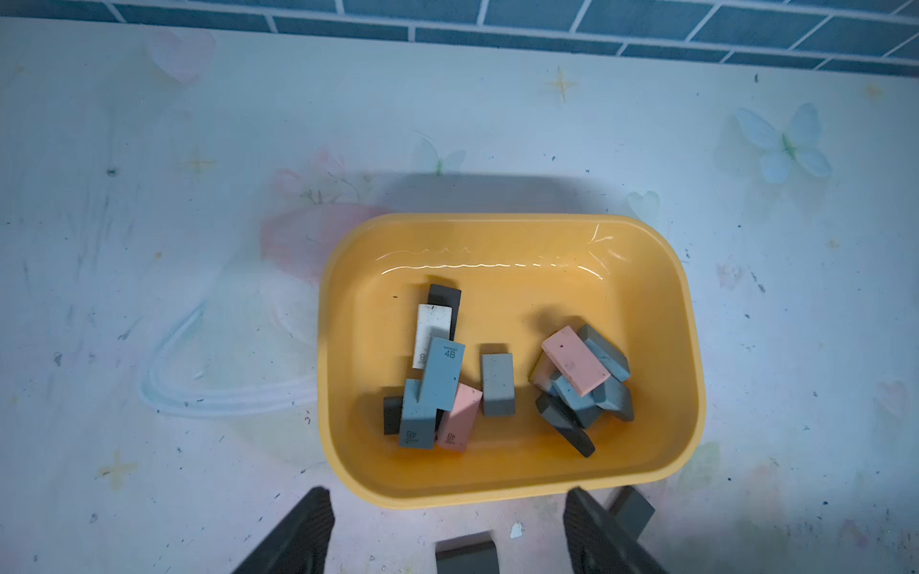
> Work out how far left or right the storage box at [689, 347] is from the claw. (Unit: centimetres) Digits only. Use signs: + is right.
15.9
> What is the lateral distance, with direction, from the gripper tips to the pink eraser at [575, 368] in centimetres? Digits only. Use signs: + is right.
8.8
> What about the grey eraser at [497, 386], within 30 cm of the jaw tips?
yes
> Is the white eraser at [432, 333] further left than the gripper is?
yes
> tcp to the storage box along the approach axis, how far
(Unit: centimetres) Digits only.
11.6
